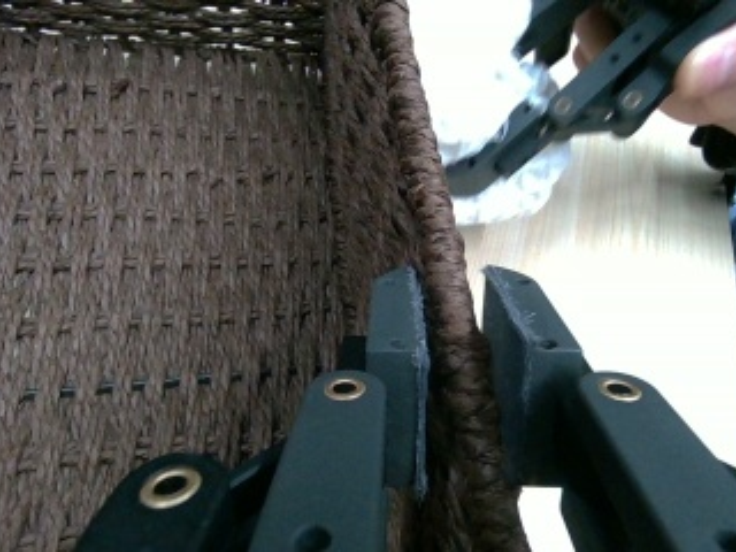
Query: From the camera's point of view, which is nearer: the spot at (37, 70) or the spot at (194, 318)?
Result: The closer one is the spot at (194, 318).
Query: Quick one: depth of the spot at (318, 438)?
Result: I'd estimate 6.2 centimeters.
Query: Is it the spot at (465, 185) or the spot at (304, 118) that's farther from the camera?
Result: The spot at (304, 118), it's more distant.
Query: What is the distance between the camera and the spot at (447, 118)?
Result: Its depth is about 17.1 centimeters.
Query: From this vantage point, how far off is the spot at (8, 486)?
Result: Somewhere near 17.8 centimeters.
